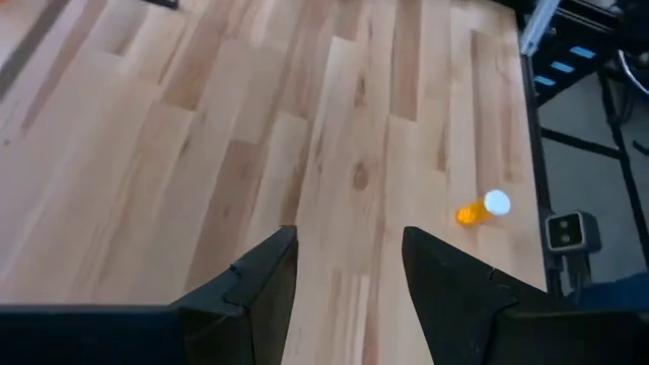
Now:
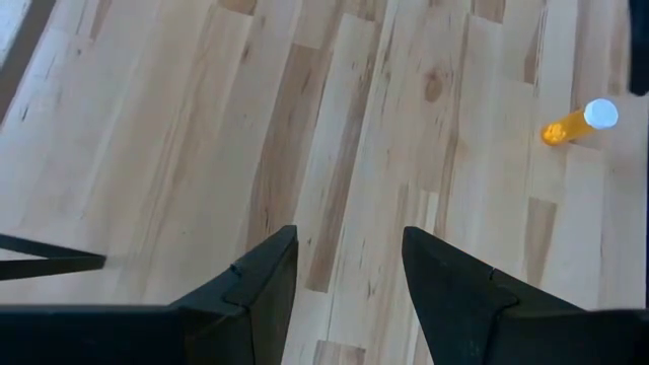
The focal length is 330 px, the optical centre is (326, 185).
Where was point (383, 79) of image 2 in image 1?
[316, 171]
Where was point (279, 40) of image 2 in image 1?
[218, 135]
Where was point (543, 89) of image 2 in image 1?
[453, 177]
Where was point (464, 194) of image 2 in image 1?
[393, 275]
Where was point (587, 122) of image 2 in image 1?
[487, 209]
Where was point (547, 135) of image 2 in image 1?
[460, 217]
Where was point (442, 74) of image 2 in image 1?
[368, 166]
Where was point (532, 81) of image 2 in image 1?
[444, 169]
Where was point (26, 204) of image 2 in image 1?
out of view
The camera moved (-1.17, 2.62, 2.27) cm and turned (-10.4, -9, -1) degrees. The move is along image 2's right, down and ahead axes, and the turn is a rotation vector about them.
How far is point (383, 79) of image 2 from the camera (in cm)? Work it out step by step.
In image 1: (316, 171)
Lens distortion: small
Without the rotation = (316, 171) rotated by (10.4, 9, 1) degrees = (369, 110)
Shift in y = 110 - 79 = 31 px
Pixels from centre = 110 - 185 = -75 px
Depth = (focal length * move down - pixels from centre * move ahead) / shift = (330 * 2.62 - (-75) * 2.27) / 31 = (864.6 - (-170.25)) / 31 = 1034.85 / 31 = 33.4 cm
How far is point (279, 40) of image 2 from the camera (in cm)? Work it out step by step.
In image 1: (218, 135)
Lens distortion: small
Without the rotation = (218, 135) rotated by (10.4, 9, 1) degrees = (271, 73)
Shift in y = 73 - 40 = 33 px
Pixels from centre = 73 - 185 = -112 px
Depth = (focal length * move down - pixels from centre * move ahead) / shift = (330 * 2.62 - (-112) * 2.27) / 33 = (864.6 - (-254.24)) / 33 = 1118.84 / 33 = 33.9 cm
